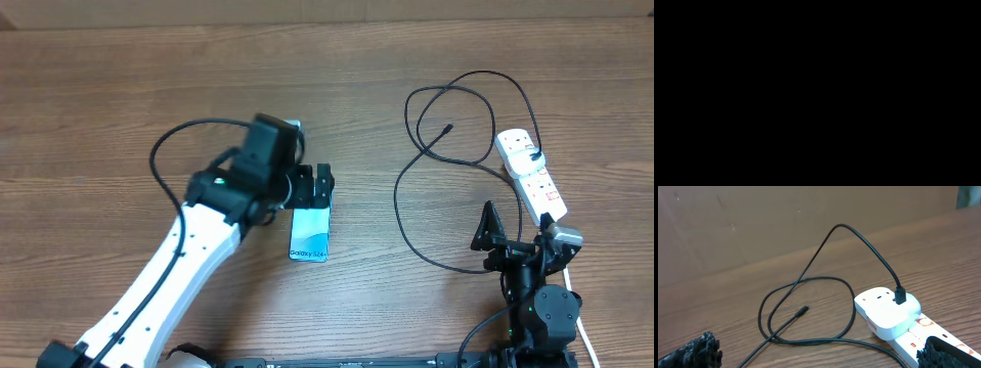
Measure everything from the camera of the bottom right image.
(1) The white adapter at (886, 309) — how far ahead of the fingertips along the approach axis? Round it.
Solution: Measured along the approach axis, the fingertips are short of the white adapter at (886, 309) by 16 cm.
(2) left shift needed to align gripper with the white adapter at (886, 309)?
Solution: No.
